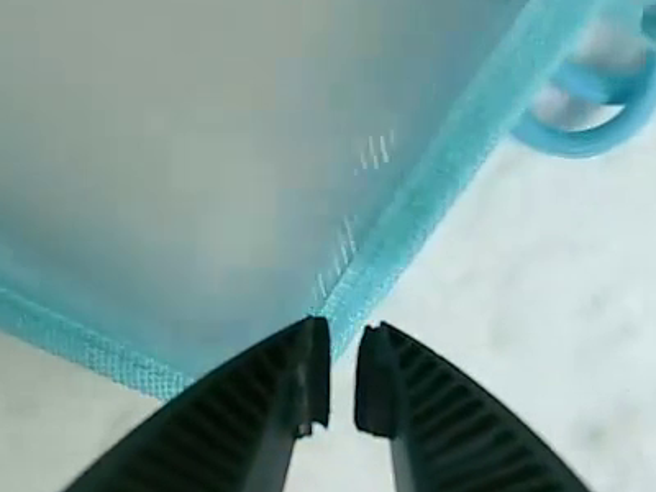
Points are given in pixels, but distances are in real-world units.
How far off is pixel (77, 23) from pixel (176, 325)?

Just about 7.2cm.

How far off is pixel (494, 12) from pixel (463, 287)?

Just about 6.3cm.

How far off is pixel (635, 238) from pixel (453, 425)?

Just about 9.1cm.

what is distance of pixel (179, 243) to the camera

It's roughly 17.3cm from the lens.

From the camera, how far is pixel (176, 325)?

It's 18.2cm away.

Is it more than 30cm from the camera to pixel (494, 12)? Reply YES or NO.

NO

